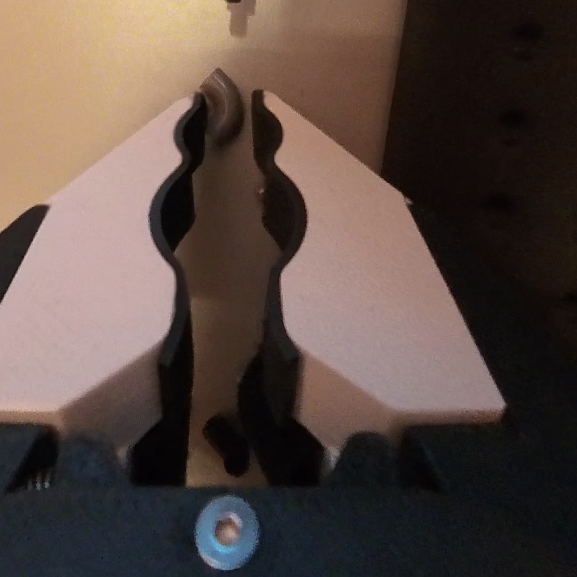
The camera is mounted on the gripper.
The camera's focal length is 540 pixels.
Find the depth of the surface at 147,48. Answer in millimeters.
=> 137mm
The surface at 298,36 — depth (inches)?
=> 5.5in
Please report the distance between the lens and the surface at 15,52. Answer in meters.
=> 0.133m
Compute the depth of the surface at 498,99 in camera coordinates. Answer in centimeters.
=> 13.5cm
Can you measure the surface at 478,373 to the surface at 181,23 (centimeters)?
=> 11.6cm
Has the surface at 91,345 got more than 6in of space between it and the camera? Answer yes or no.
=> no
